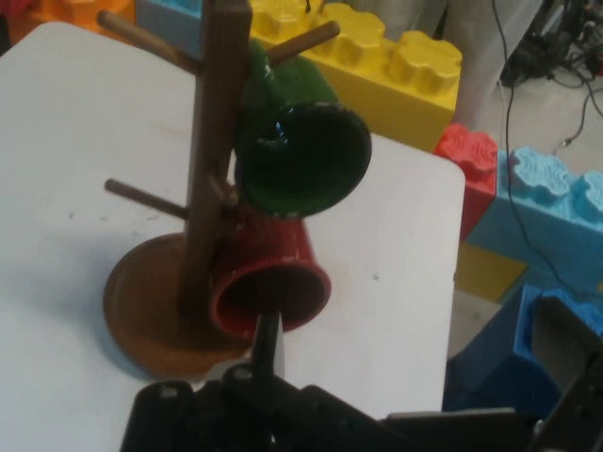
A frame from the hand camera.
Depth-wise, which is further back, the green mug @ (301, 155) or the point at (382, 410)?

point at (382, 410)

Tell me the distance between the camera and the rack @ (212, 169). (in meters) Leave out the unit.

0.371

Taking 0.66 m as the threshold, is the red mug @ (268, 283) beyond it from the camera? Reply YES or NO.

NO

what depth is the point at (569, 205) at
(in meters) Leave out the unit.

1.116

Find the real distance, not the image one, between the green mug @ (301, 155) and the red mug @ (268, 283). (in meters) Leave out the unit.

0.141

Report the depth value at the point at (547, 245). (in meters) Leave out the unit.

1.154

